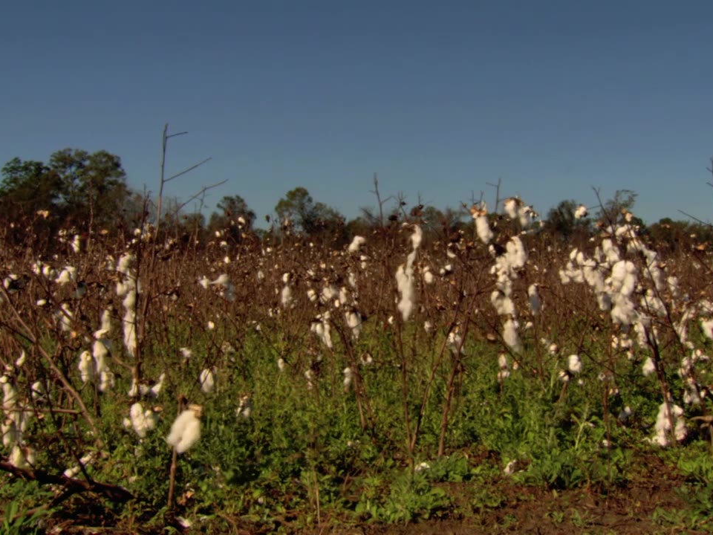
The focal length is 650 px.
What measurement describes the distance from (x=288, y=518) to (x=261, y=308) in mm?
3888

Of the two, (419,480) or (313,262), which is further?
(313,262)

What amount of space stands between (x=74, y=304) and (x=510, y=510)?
282cm

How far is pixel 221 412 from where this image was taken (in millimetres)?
3727

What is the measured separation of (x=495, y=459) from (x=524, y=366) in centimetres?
107

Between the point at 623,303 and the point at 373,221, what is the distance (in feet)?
6.17

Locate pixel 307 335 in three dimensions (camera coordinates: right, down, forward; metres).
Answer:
(-0.46, 0.64, 6.10)

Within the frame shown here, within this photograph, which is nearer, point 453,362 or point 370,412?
point 370,412

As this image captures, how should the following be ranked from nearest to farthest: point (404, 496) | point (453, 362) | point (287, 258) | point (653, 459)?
point (404, 496) < point (653, 459) < point (453, 362) < point (287, 258)

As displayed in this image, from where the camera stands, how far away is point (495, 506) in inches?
120

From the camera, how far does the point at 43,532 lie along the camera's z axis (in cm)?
280

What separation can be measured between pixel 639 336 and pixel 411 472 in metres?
2.45

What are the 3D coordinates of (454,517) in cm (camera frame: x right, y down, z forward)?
(45, 114, 295)

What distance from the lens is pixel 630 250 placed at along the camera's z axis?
3.73 meters

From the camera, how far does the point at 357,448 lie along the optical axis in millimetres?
3674

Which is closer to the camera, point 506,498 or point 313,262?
point 506,498

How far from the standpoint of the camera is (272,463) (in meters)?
3.38

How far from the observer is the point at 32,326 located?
3605 mm

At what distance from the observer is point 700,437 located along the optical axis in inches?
148

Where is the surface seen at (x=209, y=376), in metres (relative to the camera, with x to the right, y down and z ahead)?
(-0.82, 0.60, 3.59)

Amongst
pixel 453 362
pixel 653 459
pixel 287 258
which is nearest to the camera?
pixel 653 459

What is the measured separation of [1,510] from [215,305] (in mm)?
3314

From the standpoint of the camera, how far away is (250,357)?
579cm
